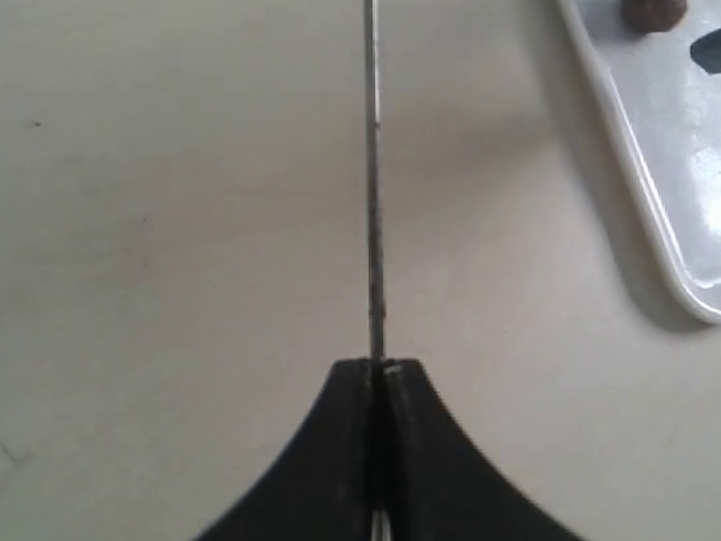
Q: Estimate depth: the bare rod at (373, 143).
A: 26 centimeters
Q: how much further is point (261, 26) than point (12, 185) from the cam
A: 4 centimeters
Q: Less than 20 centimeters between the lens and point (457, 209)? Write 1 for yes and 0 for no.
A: 0
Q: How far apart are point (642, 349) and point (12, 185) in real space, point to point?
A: 25 centimeters
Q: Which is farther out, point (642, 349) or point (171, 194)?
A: point (642, 349)
